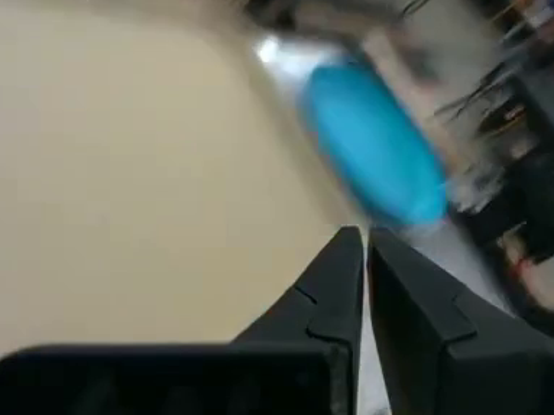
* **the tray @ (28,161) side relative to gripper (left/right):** Left
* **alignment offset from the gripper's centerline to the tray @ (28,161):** Left: 0.202 metres / down: 0.045 metres
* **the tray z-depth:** 0.301 metres
